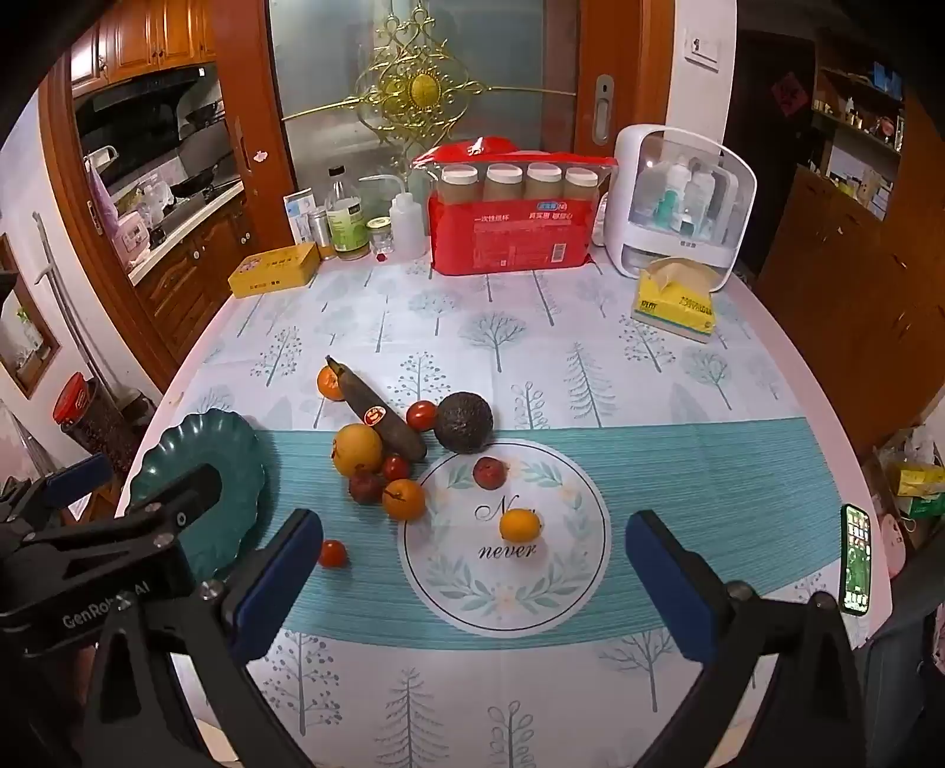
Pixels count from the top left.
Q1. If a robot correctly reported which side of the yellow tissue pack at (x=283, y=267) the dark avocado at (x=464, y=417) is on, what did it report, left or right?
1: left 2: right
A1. 2

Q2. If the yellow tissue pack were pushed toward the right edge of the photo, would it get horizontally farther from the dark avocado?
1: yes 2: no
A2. 2

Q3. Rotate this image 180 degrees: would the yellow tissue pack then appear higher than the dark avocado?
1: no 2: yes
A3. 1

